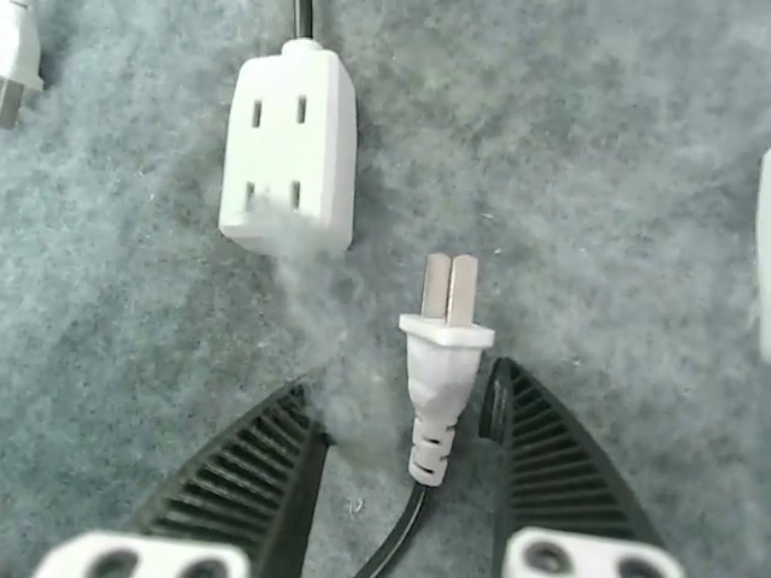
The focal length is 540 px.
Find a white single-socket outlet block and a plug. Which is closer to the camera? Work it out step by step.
White single-socket outlet block: at (290, 155), depth: about 13.2 cm
Plug: at (446, 343), depth: about 11.0 cm
Depths: 11.0 < 13.2
Closer: plug
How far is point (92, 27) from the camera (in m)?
0.18
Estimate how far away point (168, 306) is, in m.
0.15
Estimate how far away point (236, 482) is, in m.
0.09
